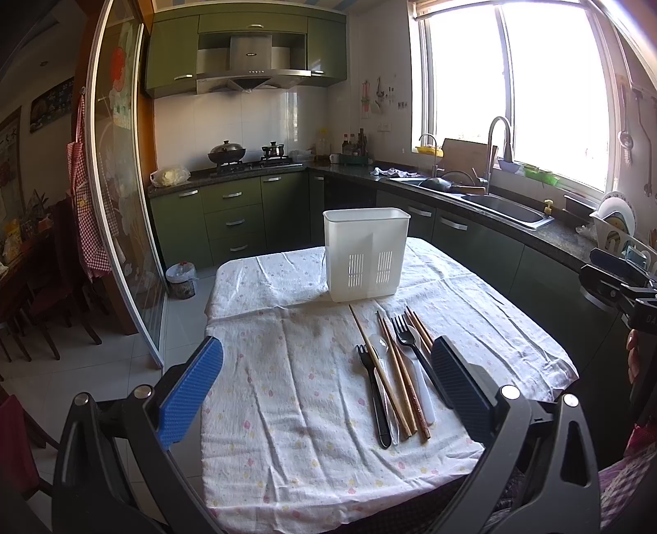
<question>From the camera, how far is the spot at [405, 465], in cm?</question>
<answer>about 19.7 cm</answer>
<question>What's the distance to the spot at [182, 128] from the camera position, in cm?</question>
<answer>about 173.2 cm</answer>
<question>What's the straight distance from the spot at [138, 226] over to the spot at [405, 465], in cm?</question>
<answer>about 166.2 cm</answer>
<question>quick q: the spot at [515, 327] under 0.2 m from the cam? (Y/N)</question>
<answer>N</answer>
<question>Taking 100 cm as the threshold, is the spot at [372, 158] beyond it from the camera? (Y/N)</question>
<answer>Y</answer>
